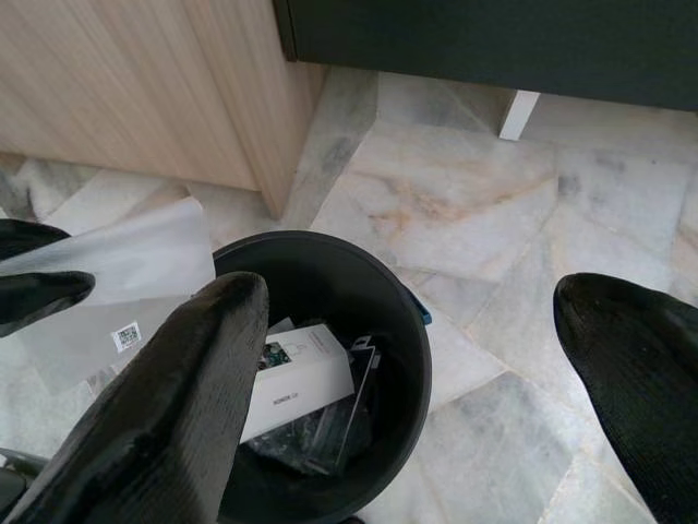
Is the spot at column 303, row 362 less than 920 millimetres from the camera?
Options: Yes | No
Yes
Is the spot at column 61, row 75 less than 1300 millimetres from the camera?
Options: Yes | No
Yes
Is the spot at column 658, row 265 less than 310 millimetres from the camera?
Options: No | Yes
No
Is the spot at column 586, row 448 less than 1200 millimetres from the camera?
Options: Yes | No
Yes
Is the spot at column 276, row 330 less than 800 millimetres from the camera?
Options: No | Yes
Yes
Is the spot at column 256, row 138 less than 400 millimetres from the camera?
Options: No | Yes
No
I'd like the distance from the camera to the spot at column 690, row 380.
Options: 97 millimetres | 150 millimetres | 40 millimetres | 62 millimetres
62 millimetres
